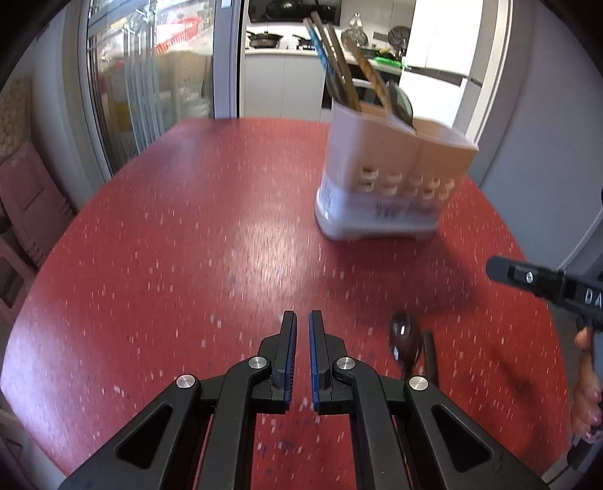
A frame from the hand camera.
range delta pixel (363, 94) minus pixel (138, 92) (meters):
1.05
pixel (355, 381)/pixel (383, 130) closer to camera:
pixel (355, 381)
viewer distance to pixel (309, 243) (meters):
0.24
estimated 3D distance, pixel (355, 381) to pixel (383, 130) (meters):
0.17
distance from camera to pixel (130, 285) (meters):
0.18
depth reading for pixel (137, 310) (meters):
0.16
